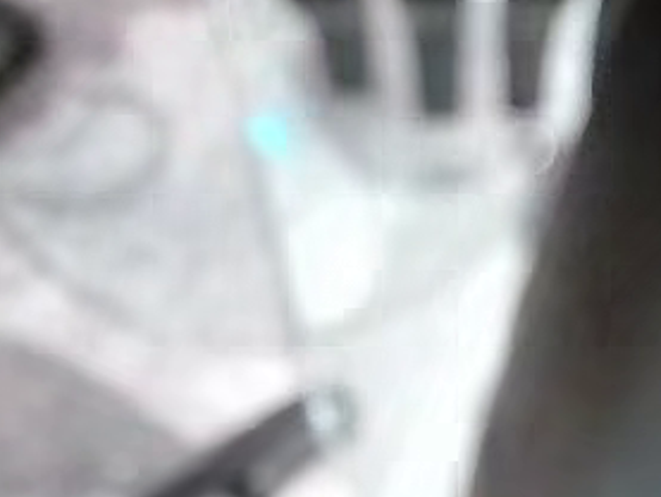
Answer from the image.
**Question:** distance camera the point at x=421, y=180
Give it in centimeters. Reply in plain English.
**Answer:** From the lens, the point at x=421, y=180 is about 25.3 cm away.

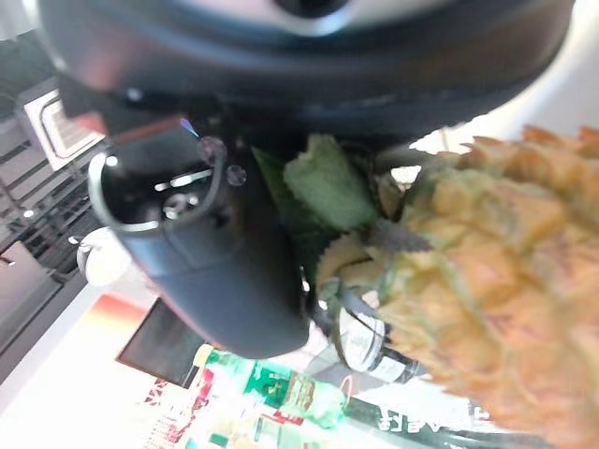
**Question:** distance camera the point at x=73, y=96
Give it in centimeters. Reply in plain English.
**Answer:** From the lens, the point at x=73, y=96 is about 5.1 cm away.

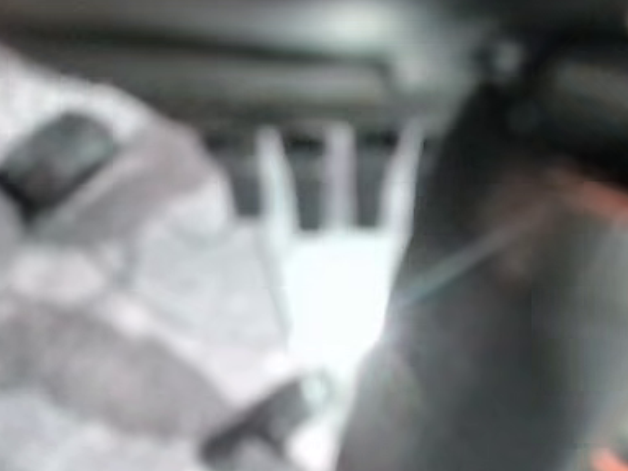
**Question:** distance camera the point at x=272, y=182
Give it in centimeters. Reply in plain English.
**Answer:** From the lens, the point at x=272, y=182 is about 12.8 cm away.

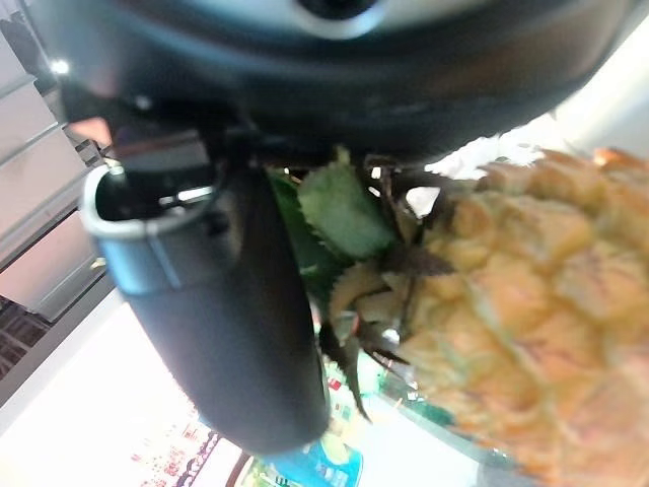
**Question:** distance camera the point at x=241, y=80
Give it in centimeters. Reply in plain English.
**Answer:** From the lens, the point at x=241, y=80 is about 4.8 cm away.

